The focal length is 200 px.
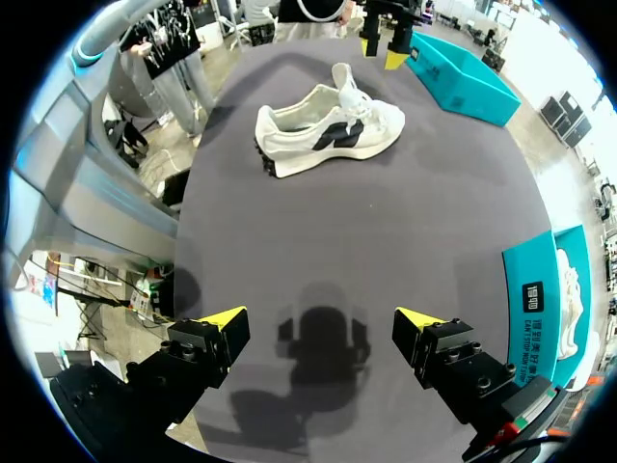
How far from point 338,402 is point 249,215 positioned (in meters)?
0.342

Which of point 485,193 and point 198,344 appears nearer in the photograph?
point 198,344

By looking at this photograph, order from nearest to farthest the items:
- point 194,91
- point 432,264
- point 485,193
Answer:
point 432,264 → point 485,193 → point 194,91

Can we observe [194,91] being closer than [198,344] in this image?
No

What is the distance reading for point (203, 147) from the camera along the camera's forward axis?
0.385 m

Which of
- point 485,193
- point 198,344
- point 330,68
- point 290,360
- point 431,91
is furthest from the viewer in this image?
point 330,68

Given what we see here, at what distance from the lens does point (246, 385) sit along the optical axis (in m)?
0.245

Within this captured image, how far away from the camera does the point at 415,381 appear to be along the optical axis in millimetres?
241

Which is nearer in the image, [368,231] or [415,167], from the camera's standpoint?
[368,231]

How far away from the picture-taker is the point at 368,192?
33.6 centimetres

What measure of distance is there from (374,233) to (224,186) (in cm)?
28.7

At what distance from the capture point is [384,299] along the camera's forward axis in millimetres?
284

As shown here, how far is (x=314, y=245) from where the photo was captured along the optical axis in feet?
1.021

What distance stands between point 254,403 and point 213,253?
267mm

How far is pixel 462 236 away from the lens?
0.308 meters

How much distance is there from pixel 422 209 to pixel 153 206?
0.772 metres

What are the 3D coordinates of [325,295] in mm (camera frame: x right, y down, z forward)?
(5, 85, 289)

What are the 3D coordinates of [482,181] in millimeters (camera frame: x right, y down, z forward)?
(366, -126, 343)

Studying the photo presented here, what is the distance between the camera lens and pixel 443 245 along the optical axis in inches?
12.01

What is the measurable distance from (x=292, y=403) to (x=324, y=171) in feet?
1.308

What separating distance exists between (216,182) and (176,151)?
165.4 cm

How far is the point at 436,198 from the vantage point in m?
0.331

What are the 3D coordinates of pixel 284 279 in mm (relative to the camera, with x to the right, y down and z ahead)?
(-55, 63, 297)
